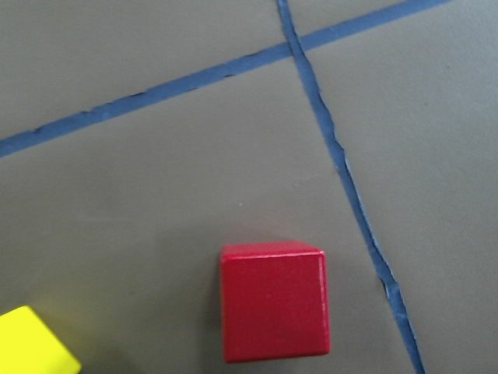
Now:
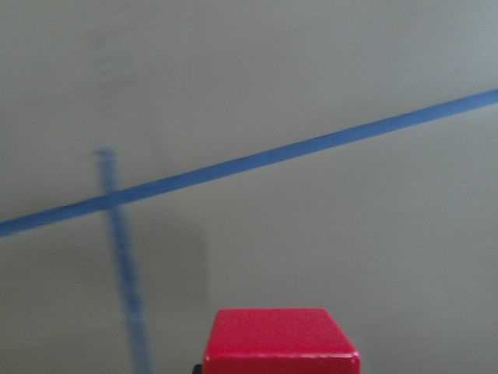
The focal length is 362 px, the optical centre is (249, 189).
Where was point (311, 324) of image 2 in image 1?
moved
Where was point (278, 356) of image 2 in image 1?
moved
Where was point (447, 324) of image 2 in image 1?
out of view
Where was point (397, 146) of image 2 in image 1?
out of view
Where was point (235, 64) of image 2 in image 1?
out of view
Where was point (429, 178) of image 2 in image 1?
out of view
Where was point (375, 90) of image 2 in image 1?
out of view
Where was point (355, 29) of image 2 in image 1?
out of view
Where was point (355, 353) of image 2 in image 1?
moved
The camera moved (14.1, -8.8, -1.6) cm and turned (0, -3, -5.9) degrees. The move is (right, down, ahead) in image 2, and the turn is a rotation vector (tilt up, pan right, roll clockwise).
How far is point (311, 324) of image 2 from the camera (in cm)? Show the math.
In image 1: it moved, so can't triangulate
Estimated depth ≈ 15.1 cm
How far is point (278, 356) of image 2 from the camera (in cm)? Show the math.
In image 1: it moved, so can't triangulate
Estimated depth ≈ 12.5 cm
